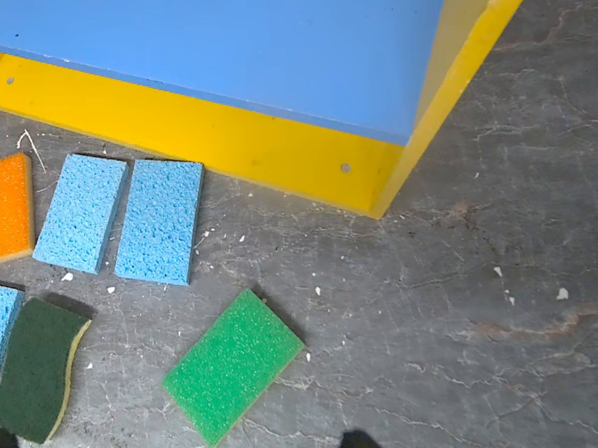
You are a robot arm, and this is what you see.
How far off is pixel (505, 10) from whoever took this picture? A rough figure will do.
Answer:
202 mm.
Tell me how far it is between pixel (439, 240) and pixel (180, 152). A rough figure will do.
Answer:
264 mm.
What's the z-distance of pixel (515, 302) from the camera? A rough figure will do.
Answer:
425 mm.
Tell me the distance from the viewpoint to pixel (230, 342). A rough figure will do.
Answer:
376 mm.
